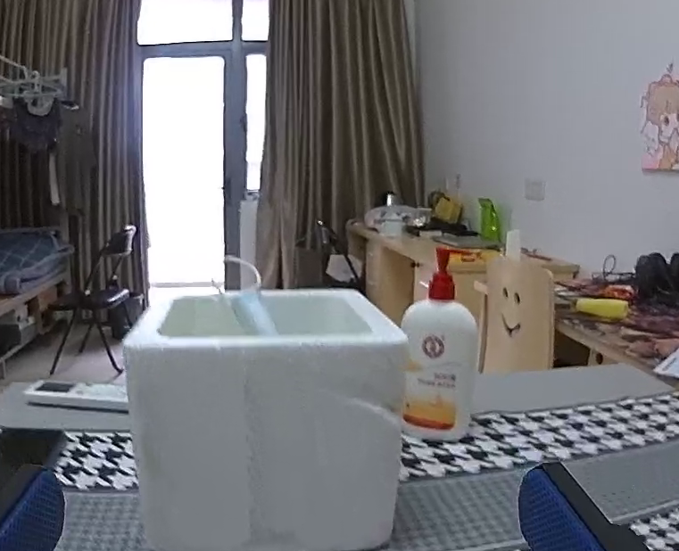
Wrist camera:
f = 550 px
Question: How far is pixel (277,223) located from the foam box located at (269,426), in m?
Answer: 3.50 m

